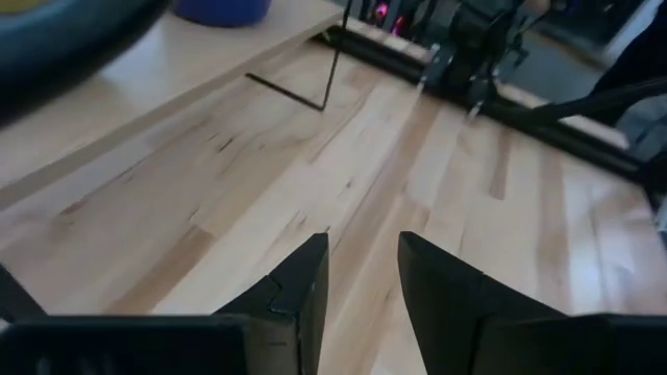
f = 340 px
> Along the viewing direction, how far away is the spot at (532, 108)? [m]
Close to 0.601 m.
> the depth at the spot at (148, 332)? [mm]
That's 35 mm.
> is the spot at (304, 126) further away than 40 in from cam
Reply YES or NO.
NO
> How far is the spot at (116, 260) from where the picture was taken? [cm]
I'd say 29.2 cm.
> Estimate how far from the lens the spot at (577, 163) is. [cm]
I'd say 59.5 cm.
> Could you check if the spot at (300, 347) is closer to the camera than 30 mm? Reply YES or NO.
NO
